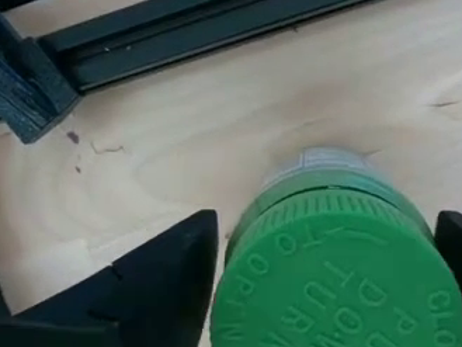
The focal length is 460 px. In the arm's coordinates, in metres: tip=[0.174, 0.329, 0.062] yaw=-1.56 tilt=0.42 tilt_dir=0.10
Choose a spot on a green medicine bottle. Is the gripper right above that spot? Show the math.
Green medicine bottle: pixel (339, 322)
Going straight down, the gripper lands at: (326, 237)
Error right in the picture: about 0.001 m
Error up in the picture: about -0.010 m
Picture right, in the arm's axes = (cos(yaw), sin(yaw)) = (cos(-1.56), sin(-1.56)) = (0.011, -1.000)
Picture up, in the arm's axes = (-sin(yaw), cos(yaw)) = (1.000, 0.011)
Move = error right * picture right + error up * picture up = 0.001 * (0.011, -1.000) + (-0.010) * (1.000, 0.011) = (-0.010, -0.001) m
Target = tip + move = (0.174, 0.329) + (-0.010, -0.001) = (0.164, 0.328) m
Length of the move = sqrt((-0.010)^2 + (-0.001)^2) = 0.010 m
Lined up (within 0.02 m)? 0.010 < 0.02, so yes
